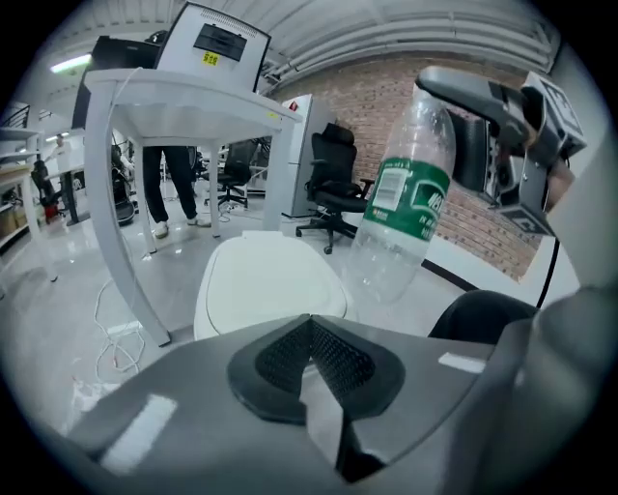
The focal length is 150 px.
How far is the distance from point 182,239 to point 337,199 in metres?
1.25

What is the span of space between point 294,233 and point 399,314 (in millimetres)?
1096

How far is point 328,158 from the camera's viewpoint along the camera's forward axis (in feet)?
4.14

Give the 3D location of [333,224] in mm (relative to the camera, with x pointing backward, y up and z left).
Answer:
(-1393, 189, -262)

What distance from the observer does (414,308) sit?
0.75 meters

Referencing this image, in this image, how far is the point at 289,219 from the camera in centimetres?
175.5

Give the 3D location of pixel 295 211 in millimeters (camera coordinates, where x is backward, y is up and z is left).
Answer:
(-1794, 414, 135)

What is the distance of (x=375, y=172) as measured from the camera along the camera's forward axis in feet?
4.90

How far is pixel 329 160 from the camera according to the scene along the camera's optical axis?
1268mm

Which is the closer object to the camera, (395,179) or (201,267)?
(395,179)

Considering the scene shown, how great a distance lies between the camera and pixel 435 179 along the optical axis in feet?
0.25

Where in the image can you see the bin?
(263,283)

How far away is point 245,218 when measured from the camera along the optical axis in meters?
1.57

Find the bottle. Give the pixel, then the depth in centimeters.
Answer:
(407, 196), 8.8 centimeters

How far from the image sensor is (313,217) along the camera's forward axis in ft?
6.67

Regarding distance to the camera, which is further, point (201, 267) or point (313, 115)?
point (313, 115)

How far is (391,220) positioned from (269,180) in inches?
18.74

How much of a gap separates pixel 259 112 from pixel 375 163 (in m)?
1.58

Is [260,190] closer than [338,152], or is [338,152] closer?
[338,152]
